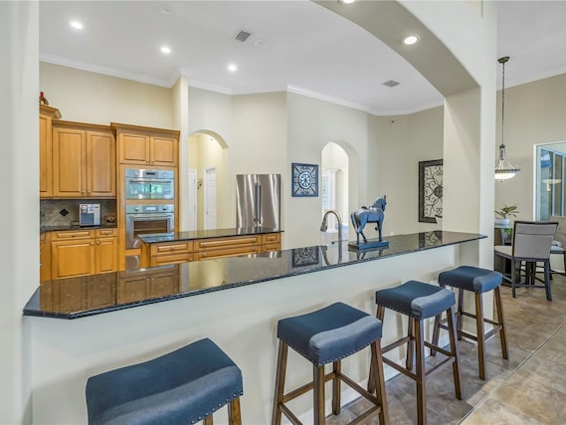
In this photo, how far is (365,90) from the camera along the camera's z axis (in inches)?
210

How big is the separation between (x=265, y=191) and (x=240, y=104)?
1.66 m

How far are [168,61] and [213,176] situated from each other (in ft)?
8.71

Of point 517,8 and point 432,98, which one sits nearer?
point 517,8

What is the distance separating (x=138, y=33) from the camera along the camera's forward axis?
11.5ft

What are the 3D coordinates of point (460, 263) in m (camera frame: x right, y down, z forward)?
(1.68, 0.48, 2.76)

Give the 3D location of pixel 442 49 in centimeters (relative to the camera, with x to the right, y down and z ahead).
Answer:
(126, -129, 229)

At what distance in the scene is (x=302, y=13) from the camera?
3.18 m

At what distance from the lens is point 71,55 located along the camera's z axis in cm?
402

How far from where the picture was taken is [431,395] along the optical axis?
1957mm

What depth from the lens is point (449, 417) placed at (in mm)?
1762

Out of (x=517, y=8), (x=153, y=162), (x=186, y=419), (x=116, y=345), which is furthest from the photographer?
(x=153, y=162)

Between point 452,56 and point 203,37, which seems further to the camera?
point 203,37

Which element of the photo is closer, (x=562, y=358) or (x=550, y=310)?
(x=562, y=358)

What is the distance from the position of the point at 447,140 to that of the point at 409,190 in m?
3.71

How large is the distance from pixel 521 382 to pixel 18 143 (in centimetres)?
309

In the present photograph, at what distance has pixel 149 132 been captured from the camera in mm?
4415

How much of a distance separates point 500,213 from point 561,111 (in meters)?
1.76

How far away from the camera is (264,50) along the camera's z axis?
394cm

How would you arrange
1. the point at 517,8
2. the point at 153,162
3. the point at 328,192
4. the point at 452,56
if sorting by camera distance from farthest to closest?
the point at 328,192
the point at 153,162
the point at 517,8
the point at 452,56

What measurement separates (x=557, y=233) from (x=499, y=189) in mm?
1171

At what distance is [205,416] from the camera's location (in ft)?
2.98

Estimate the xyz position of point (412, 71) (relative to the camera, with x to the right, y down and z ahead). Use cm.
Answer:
(201, -220, 452)
